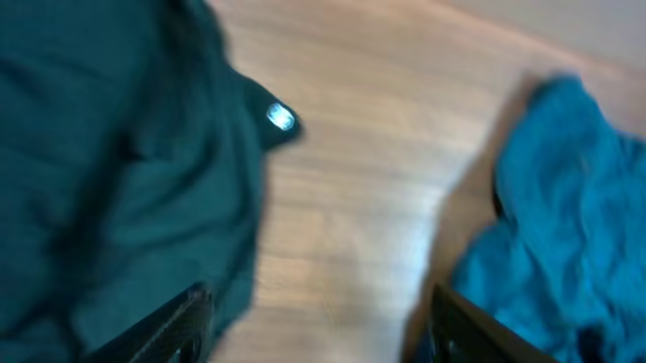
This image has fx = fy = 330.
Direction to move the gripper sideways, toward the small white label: left.
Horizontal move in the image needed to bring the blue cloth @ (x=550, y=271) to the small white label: left.
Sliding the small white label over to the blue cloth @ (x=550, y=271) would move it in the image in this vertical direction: down.
